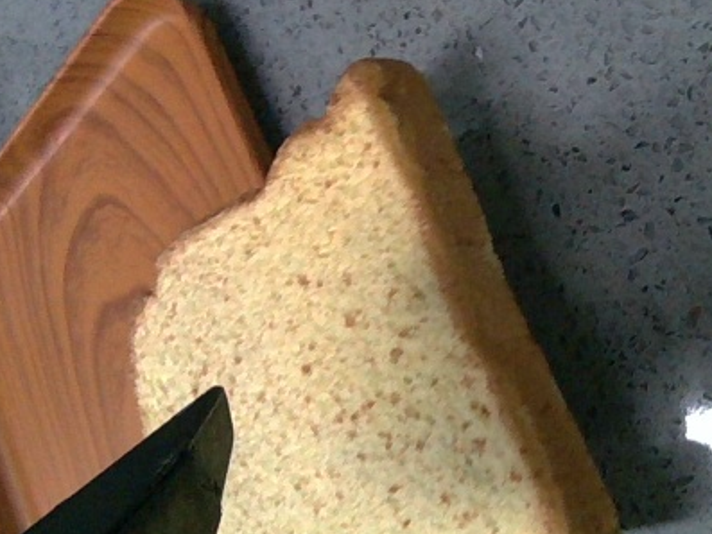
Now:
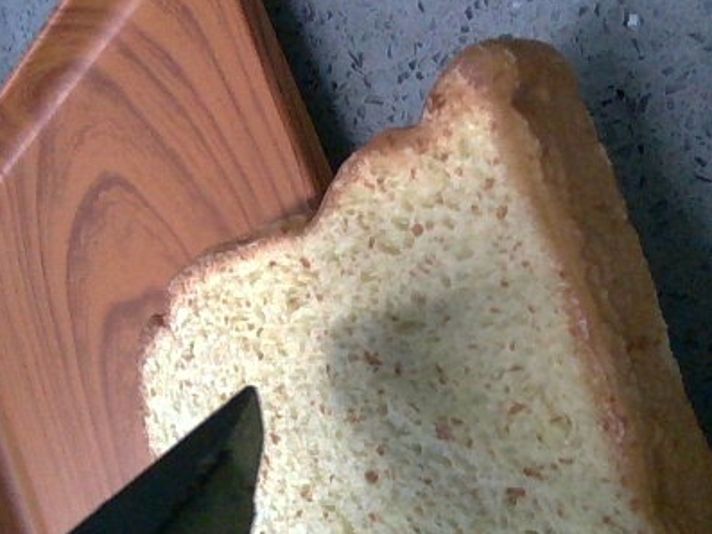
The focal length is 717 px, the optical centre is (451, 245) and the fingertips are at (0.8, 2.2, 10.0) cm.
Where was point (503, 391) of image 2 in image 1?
[384, 282]
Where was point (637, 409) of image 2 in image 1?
[462, 278]
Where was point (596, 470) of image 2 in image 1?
[440, 320]
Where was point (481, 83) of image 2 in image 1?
[360, 83]
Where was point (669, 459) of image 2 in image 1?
[487, 313]
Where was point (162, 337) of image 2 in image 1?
[150, 306]
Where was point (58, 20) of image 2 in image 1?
[64, 74]
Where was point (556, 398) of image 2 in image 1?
[415, 278]
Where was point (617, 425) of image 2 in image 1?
[450, 288]
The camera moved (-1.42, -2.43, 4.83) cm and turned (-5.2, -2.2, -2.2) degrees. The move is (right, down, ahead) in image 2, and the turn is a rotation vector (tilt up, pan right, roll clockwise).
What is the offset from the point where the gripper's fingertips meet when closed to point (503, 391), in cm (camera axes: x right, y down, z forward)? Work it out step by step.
Match in image 1: (384, 282)
Lens distortion: small
With the camera's turn undone = (384, 282) rotated by (5.2, 2.2, 2.2) degrees = (412, 215)
Disparity in y = 215 − 391 = -176 px
Pixels from centre = 215 − 245 = -30 px
Depth = (focal length × move down − pixels from centre × move ahead) ÷ disparity = (717 × (-2.43) − (-30) × 4.83) ÷ (-176) = (-1742.31 − (-144.9)) ÷ (-176) = -1597.41 ÷ (-176) = 9.1 cm
Right of the camera = (x − centre x) × depth ÷ focal length = (503 − 451) × 9.1 ÷ 717 = 0.7 cm
Down from the camera = (y − centre y) × depth ÷ focal length = (391 − 245) × 9.1 ÷ 717 = 1.9 cm
From the fingertips = (right, down, depth) − fingertips = (0.7, 1.9, 9.1) − (0.8, 2.2, 10.0) = (-0.1, -0.3, -0.9) cm
Between the fingers? yes
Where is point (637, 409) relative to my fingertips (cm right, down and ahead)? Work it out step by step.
Match in image 1: (462, 278)
Lens distortion: small
With the camera's turn undone = (462, 278) rotated by (5.2, 2.2, 2.2) degrees = (490, 214)
Disparity in y = 214 − 409 = -195 px
Pixels from centre = 214 − 245 = -31 px
Depth = (focal length × move down − pixels from centre × move ahead) ÷ disparity = (717 × (-2.43) − (-31) × 4.83) ÷ (-195) = (-1742.31 − (-149.73)) ÷ (-195) = -1592.58 ÷ (-195) = 8.2 cm
Right of the camera = (x − centre x) × depth ÷ focal length = (637 − 451) × 8.2 ÷ 717 = 2.1 cm
Down from the camera = (y − centre y) × depth ÷ focal length = (409 − 245) × 8.2 ÷ 717 = 1.9 cm
From the fingertips = (right, down, depth) − fingertips = (2.1, 1.9, 8.2) − (0.8, 2.2, 10.0) = (1.3, -0.3, -1.8) cm
Between the fingers? maybe
